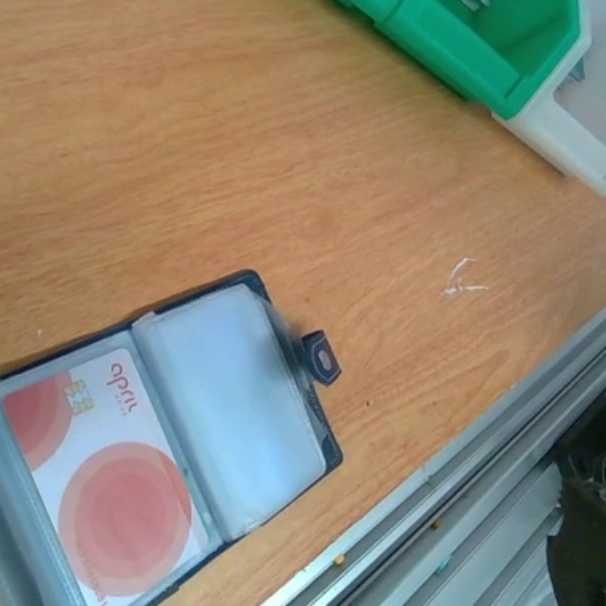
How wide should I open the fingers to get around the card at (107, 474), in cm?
5.2 cm or so.

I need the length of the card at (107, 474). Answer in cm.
I'd guess 8.5 cm.

